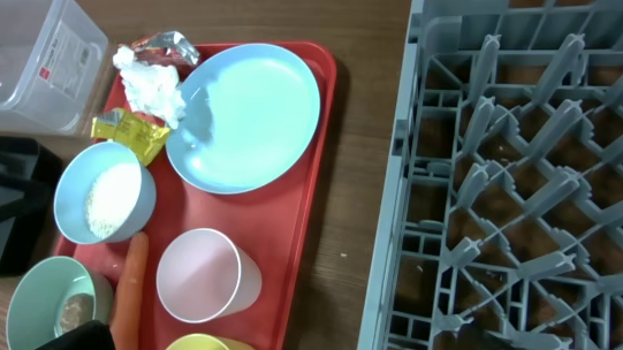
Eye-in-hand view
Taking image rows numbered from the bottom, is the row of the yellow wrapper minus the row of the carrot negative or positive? positive
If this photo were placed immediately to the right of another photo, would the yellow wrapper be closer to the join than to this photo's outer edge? yes
